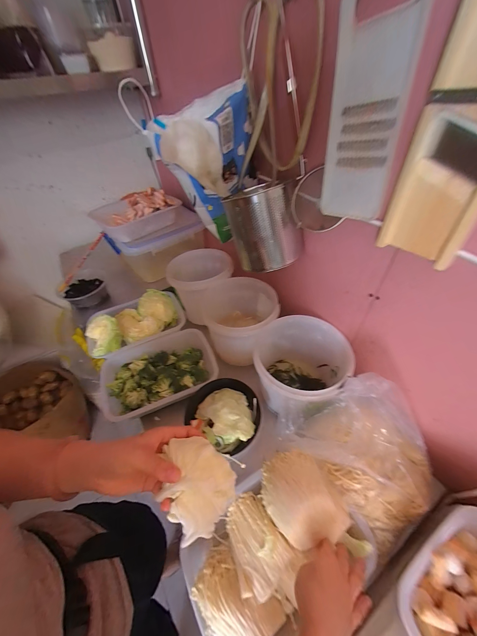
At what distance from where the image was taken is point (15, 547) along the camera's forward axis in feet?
0.738

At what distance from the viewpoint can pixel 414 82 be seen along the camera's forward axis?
10.99 inches

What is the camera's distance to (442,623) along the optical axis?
291 millimetres

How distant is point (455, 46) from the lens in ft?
0.779

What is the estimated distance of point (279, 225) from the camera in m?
0.484

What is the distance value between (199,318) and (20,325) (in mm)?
1181

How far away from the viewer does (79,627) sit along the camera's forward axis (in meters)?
0.274

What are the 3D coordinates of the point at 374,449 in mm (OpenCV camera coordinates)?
(261, 251, 463)

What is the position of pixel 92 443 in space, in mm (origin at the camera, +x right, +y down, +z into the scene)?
(-196, 169, 326)

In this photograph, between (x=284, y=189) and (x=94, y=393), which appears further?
(x=94, y=393)

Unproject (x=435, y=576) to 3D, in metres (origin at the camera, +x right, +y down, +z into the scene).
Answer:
(0.264, 0.345, 0.324)

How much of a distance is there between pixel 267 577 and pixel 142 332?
0.640 m

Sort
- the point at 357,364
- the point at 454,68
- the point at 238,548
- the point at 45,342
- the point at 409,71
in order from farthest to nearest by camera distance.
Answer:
the point at 45,342
the point at 357,364
the point at 238,548
the point at 409,71
the point at 454,68

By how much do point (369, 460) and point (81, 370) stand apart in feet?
4.485

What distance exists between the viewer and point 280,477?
428 millimetres

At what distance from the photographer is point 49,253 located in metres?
1.242

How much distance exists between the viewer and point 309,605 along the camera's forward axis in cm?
27.8

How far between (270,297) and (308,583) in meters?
0.582

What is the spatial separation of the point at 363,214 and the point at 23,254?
153.6 centimetres

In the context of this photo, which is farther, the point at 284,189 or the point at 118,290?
the point at 118,290

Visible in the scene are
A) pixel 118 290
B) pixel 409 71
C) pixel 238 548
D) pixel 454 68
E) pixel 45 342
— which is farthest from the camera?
pixel 45 342

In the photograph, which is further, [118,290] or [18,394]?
[18,394]

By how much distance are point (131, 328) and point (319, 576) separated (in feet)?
2.320
